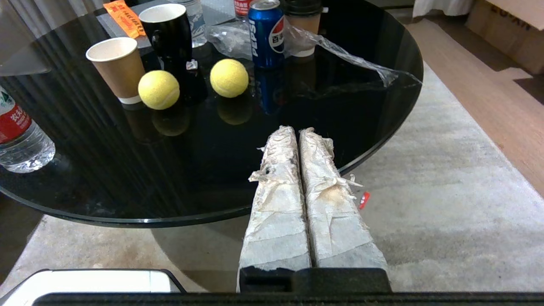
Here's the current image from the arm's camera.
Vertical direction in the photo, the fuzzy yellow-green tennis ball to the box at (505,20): up.
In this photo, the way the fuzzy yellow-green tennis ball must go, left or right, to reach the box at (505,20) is right.
